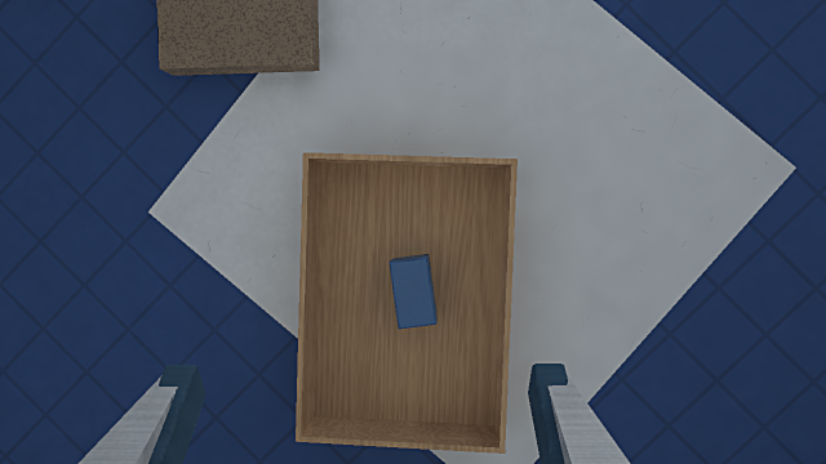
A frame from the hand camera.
The TCP must translate sideways to align with the block @ column 413, row 291, by 0.4 inches right.
Counting only the direction the gripper points, the tray @ column 355, row 312 is ahead of the jaw tips by 9.7 inches.
The forward offset of the block @ column 413, row 291 from the gripper's fingertips along the gripper's pointing direction is 9.1 inches.
Along the tool axis, pixel column 507, row 84 sits beyond the tool tip by 13.2 inches.
The forward offset of pixel column 105, row 17 from the gripper's fingertips along the gripper's pointing direction is 14.9 inches.
Only counting the approach direction, pixel column 109, row 386 is forward of the fingertip plane by 8.9 inches.
